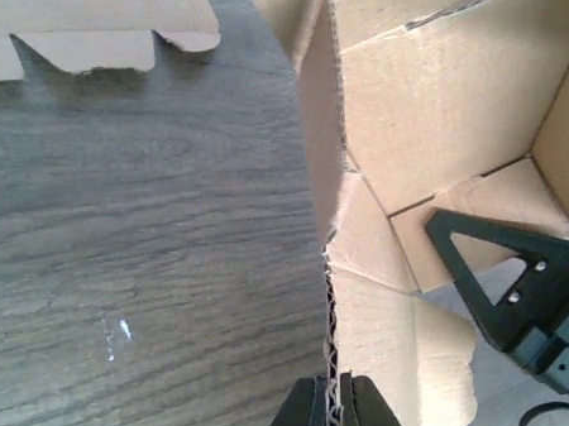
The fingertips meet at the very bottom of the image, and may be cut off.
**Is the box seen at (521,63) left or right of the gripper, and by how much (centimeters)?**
Right by 7.1 cm

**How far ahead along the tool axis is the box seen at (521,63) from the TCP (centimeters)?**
12.3 cm

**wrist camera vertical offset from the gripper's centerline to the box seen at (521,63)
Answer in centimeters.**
Up by 4.9 cm

